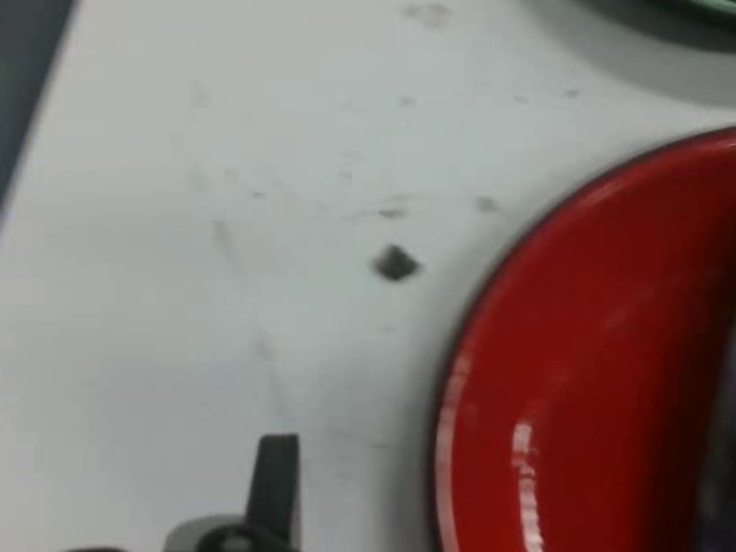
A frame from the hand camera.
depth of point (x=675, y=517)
33.9cm
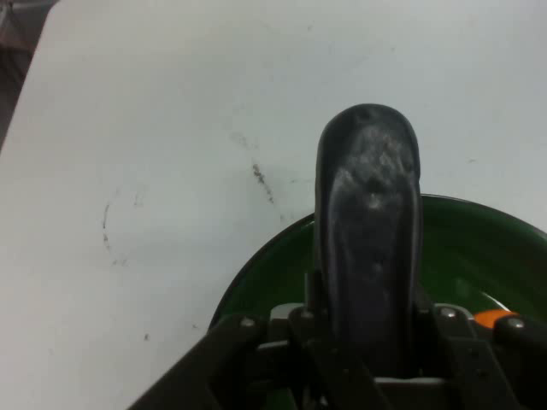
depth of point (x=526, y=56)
41.1cm
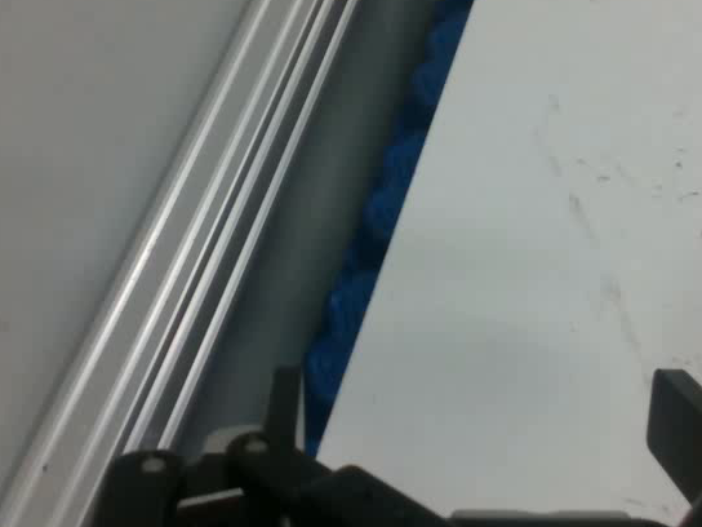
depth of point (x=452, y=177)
43.5cm
